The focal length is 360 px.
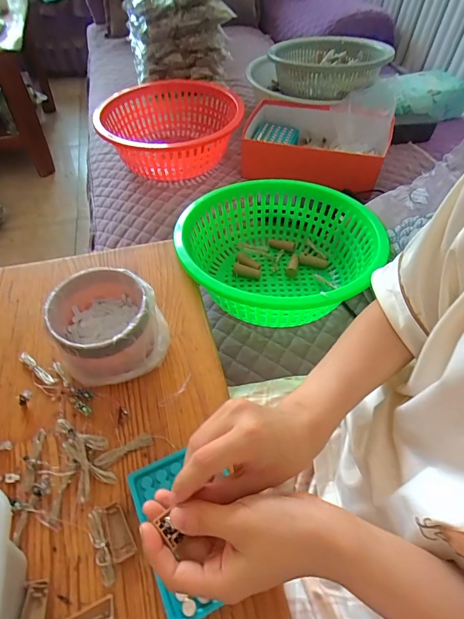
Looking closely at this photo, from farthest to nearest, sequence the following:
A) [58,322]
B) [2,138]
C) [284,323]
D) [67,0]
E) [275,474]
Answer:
[67,0] → [2,138] → [284,323] → [58,322] → [275,474]

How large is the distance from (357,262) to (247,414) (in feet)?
1.418

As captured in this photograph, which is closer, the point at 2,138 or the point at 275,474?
the point at 275,474

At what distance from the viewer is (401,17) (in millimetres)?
1373

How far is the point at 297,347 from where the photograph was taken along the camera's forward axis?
0.582m

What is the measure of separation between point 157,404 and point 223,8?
1191 mm

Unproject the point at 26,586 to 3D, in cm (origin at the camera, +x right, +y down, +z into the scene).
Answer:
(-18.2, 24.4, 31.5)

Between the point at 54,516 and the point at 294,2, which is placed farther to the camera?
the point at 294,2

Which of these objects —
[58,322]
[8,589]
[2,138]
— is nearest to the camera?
[8,589]

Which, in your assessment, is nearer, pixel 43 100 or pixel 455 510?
pixel 455 510

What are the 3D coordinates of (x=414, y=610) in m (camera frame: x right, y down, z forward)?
(0.109, 0.181, 0.227)

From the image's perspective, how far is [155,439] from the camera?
406mm

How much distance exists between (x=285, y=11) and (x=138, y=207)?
1.415 m

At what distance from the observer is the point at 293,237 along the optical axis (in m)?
0.738

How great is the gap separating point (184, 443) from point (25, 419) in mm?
189

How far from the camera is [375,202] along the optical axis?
0.656 meters

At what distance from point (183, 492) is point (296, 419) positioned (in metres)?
0.103

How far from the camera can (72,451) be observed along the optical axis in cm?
38.5

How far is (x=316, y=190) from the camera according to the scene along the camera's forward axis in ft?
2.252

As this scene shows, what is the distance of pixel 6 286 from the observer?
0.524 metres

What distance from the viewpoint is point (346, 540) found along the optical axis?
0.232m

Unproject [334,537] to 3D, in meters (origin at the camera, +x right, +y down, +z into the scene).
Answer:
(0.063, 0.141, 0.230)

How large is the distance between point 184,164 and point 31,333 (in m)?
0.520
